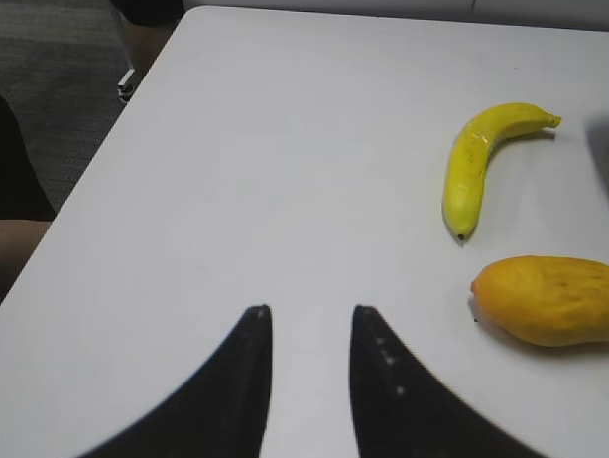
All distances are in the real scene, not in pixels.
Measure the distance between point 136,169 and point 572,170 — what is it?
15.17 inches

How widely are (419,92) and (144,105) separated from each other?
0.28 meters

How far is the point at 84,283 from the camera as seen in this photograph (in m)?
0.38

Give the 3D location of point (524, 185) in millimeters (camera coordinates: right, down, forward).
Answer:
(185, -37, 415)

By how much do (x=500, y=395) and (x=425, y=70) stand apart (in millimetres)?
336

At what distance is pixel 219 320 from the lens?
356 mm

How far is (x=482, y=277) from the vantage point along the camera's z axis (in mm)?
325

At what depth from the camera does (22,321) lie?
1.206ft

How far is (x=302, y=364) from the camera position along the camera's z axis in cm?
33.4

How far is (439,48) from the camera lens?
53.3 cm

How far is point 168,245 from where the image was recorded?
1.299 feet

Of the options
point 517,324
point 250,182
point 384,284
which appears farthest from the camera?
point 250,182

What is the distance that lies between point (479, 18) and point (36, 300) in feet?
1.79

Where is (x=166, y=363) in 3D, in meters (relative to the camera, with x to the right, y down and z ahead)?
(-0.095, 0.092, 0.341)

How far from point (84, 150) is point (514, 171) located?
145.9 centimetres

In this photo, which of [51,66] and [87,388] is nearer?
[87,388]

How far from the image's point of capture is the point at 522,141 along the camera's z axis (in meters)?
0.44

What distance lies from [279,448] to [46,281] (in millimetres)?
224

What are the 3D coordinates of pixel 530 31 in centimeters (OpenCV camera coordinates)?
(25.3, -22.1, 54.6)

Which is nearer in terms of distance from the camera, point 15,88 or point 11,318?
point 11,318

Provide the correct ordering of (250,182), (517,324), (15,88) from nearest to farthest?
1. (517,324)
2. (250,182)
3. (15,88)

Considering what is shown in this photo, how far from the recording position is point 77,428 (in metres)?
0.32

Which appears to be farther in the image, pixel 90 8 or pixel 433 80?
pixel 90 8
